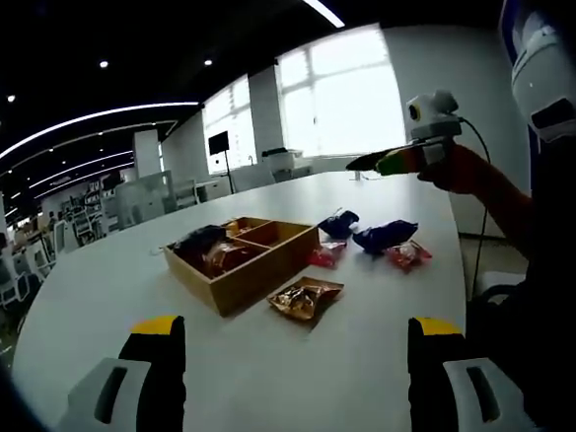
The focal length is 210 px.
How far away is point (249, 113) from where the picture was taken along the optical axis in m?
3.31

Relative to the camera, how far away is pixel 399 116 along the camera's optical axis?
1.89 metres

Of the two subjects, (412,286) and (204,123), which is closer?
(412,286)

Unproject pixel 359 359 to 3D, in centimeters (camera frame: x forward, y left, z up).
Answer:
(13.3, -5.9, -11.8)

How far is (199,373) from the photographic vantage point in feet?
0.43

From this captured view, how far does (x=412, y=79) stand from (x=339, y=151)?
1347 mm

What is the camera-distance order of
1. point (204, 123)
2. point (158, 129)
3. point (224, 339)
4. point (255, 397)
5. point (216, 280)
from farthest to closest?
point (158, 129), point (204, 123), point (216, 280), point (224, 339), point (255, 397)

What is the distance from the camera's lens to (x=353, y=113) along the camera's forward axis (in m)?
2.24

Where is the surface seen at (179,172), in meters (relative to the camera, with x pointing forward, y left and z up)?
(5.482, 3.254, 1.333)

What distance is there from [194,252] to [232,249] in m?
0.08

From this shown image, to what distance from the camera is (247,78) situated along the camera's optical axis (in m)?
3.08

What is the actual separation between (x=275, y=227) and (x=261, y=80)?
335.8cm

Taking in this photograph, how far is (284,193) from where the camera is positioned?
1.01 m

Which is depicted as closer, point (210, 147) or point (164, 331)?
point (164, 331)

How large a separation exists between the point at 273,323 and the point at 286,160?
2.40 metres

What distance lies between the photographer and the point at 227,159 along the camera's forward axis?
141.31 inches

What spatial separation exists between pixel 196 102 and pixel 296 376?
16.125 ft

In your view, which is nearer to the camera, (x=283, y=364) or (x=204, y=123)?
(x=283, y=364)

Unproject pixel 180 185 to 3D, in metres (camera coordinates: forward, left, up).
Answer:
(2.979, 1.732, 0.494)

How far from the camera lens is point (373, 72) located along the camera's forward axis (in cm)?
187.0

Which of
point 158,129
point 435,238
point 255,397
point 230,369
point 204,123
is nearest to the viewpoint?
point 255,397

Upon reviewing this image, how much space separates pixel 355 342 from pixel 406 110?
2.42 m

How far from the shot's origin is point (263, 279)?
0.839 feet
